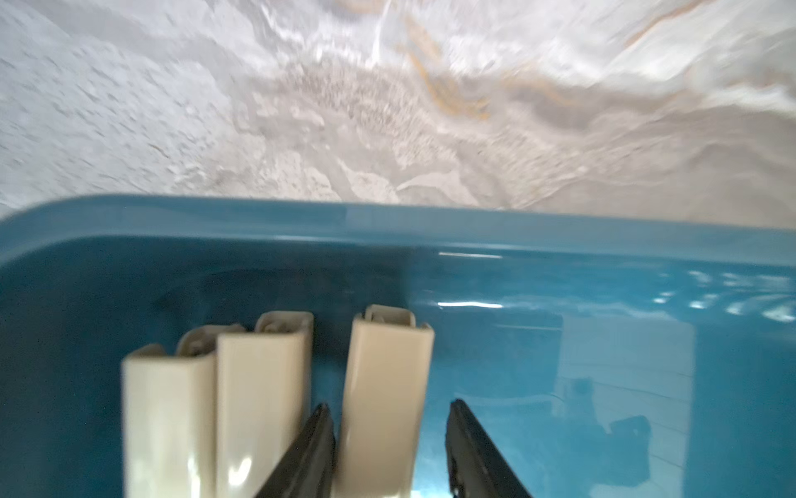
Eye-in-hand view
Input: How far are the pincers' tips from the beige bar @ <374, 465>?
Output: I estimate 15 mm.
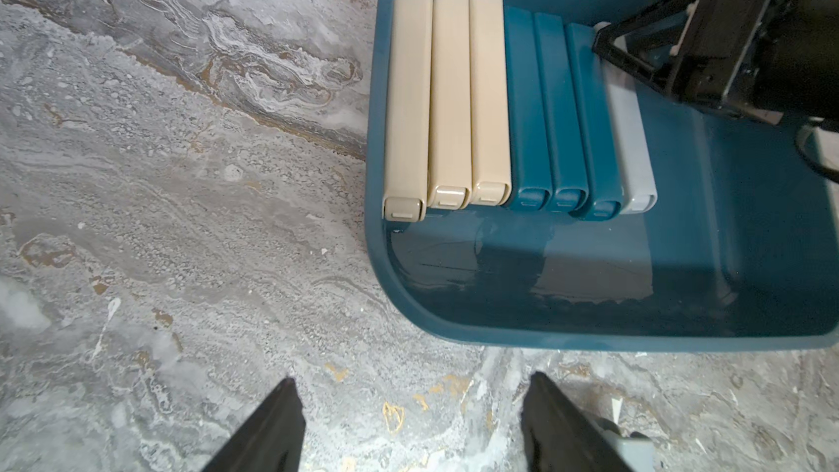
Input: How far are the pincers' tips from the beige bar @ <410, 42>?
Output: I estimate 178 mm.
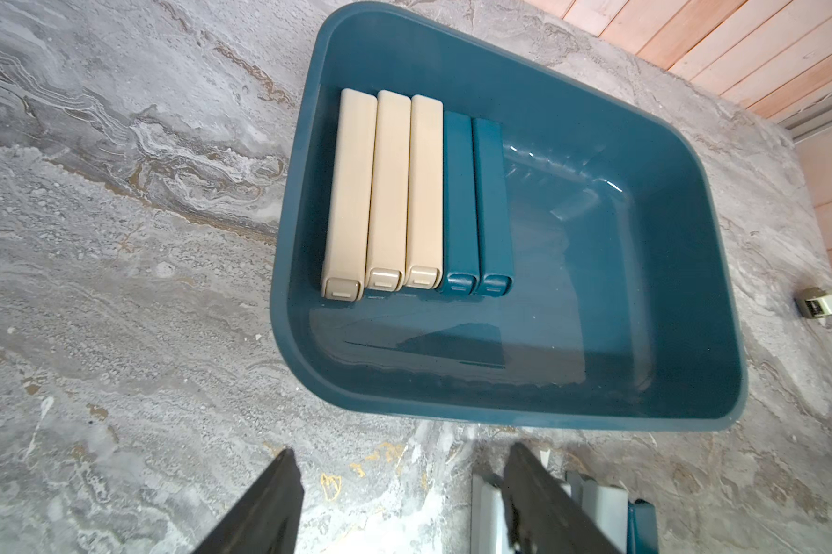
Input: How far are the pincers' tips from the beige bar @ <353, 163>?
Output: I estimate 177 mm.
